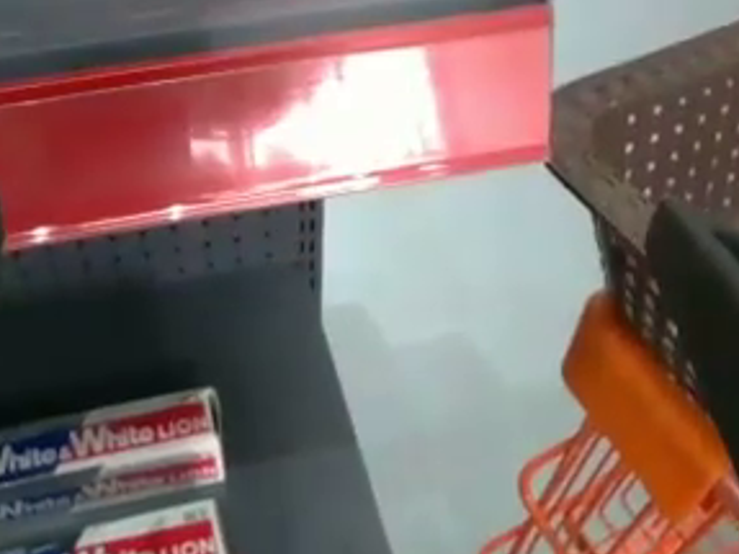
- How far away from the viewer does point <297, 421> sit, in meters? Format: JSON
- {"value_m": 0.601}
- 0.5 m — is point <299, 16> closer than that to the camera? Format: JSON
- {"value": true}
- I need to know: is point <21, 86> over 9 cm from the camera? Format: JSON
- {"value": true}
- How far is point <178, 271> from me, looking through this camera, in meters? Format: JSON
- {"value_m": 0.664}
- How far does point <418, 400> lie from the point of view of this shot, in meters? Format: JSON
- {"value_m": 1.146}
